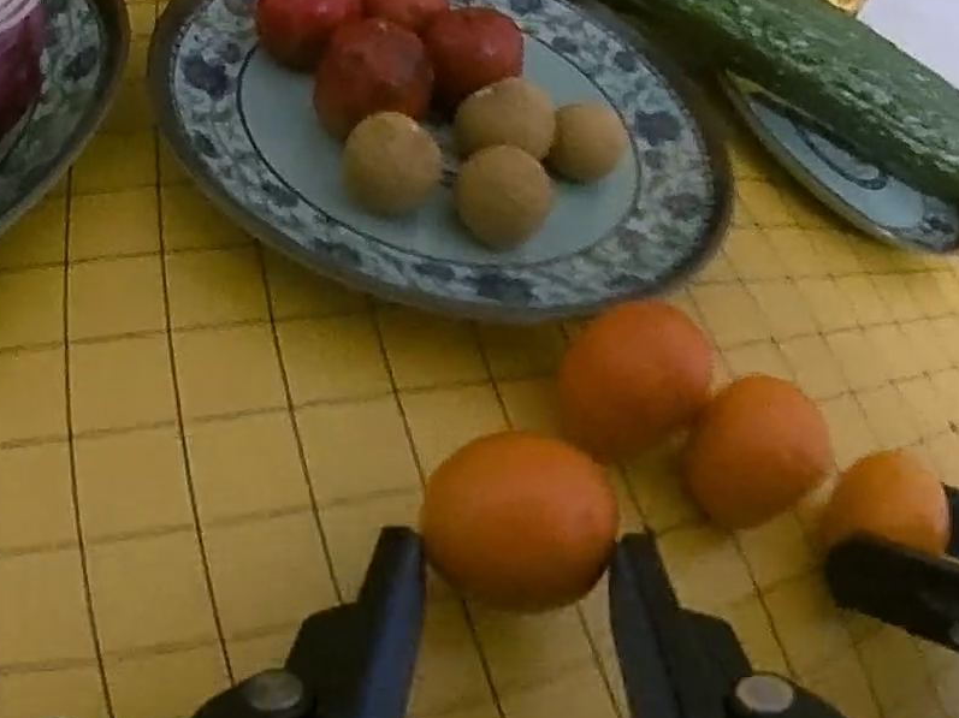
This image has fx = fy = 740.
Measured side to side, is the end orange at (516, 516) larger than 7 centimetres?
no

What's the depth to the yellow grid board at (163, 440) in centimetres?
13.6 centimetres

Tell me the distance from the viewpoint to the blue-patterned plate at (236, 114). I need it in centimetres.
18.0 centimetres

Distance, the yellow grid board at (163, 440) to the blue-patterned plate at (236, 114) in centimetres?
9.3 centimetres

